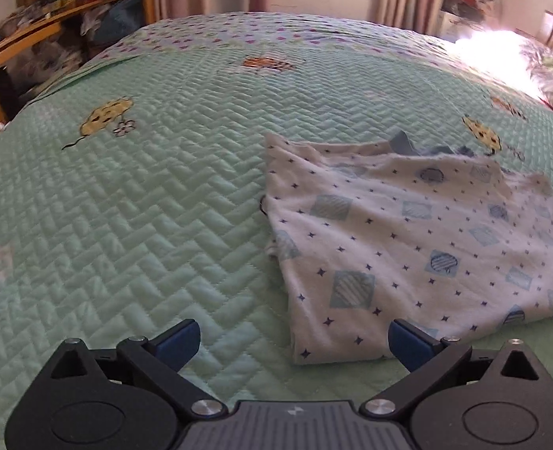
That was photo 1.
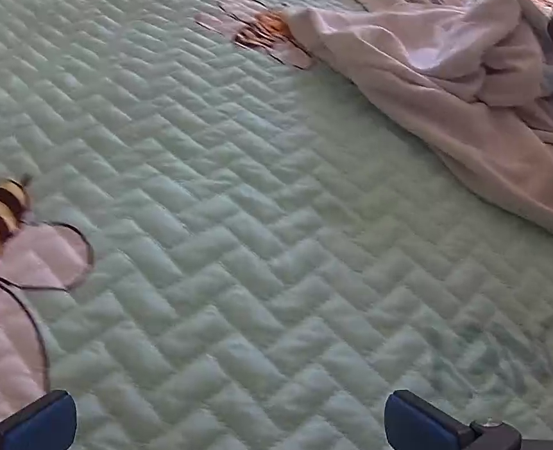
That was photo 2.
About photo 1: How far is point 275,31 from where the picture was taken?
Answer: Approx. 31.2 in.
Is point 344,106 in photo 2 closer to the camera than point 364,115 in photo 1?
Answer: Yes.
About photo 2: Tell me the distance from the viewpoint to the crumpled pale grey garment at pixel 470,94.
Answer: Approx. 12.0 in.
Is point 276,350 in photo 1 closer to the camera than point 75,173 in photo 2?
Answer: Yes.
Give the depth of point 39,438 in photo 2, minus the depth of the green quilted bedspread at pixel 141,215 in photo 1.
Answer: -5.3 in.
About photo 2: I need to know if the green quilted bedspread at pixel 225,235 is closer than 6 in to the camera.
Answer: No.
